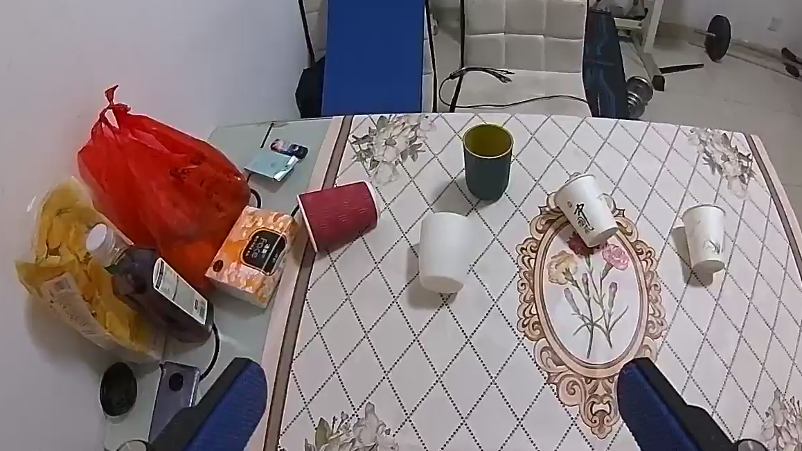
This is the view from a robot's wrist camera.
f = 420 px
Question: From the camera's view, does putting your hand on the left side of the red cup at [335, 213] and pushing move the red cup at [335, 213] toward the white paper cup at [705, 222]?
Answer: Yes.

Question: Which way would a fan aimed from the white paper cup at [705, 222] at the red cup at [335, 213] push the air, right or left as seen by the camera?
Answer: Left.

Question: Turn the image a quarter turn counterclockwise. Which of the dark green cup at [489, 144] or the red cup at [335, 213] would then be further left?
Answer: The dark green cup.

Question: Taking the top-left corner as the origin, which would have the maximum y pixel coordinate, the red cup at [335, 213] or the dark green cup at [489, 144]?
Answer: The red cup.

